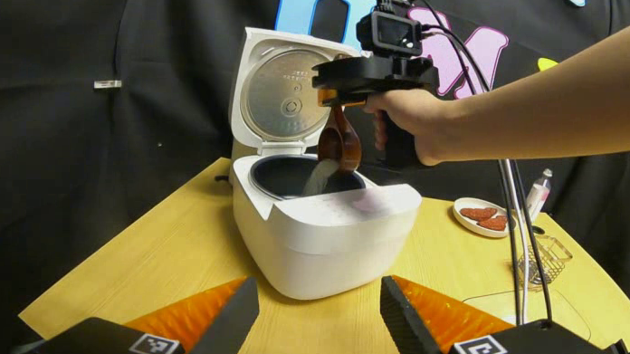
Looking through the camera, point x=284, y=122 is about 54.7 cm away.
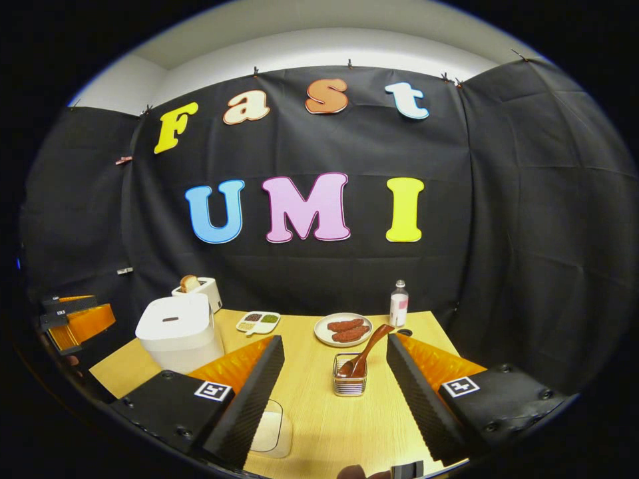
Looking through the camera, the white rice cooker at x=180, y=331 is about 40.8 cm away.
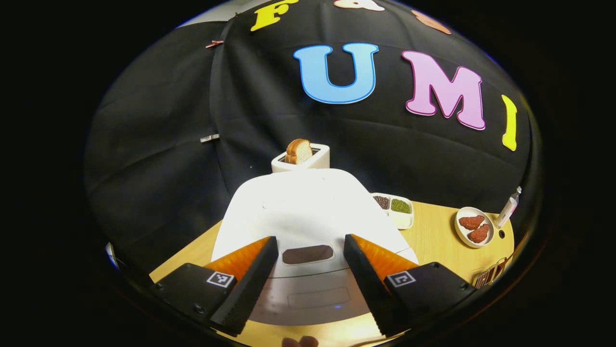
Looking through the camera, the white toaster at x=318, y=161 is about 45.5 cm away.
